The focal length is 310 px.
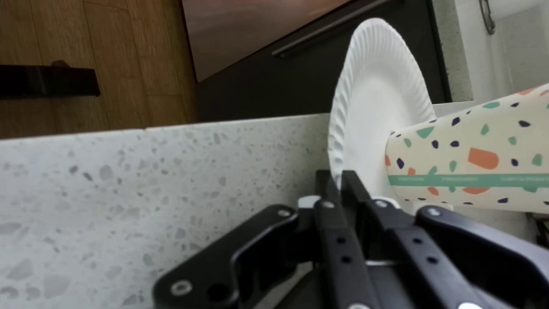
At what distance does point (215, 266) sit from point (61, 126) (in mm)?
903

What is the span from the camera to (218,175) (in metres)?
0.130

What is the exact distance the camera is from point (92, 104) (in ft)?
2.863

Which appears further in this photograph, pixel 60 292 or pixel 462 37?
pixel 462 37

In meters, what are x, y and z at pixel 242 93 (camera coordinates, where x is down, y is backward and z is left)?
(-0.182, -0.916, 0.098)

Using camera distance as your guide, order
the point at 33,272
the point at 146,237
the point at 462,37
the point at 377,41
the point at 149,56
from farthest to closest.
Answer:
the point at 149,56
the point at 462,37
the point at 377,41
the point at 146,237
the point at 33,272

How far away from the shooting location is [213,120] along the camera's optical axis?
1.024 metres

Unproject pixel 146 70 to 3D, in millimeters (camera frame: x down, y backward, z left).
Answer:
(-274, -1004, 415)

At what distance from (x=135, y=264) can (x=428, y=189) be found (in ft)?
0.611

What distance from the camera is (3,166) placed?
8.2 centimetres

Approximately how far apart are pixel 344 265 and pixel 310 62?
2.335ft

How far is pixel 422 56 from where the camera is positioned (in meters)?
0.588

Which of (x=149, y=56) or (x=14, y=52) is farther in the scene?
(x=149, y=56)

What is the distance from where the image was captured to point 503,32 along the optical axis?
3.255ft

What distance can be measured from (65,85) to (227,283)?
900 mm

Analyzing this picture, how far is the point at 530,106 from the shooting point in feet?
0.556

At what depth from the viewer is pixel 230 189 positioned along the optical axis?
13.3 centimetres
